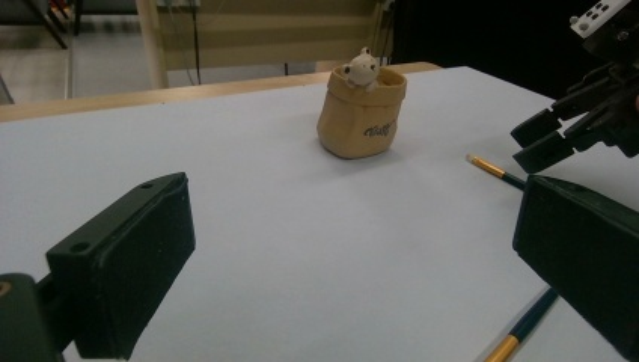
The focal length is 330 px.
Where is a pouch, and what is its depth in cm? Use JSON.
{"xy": [359, 113], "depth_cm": 30.8}
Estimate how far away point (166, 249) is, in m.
0.078
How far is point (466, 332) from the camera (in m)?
0.194
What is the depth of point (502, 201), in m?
0.306
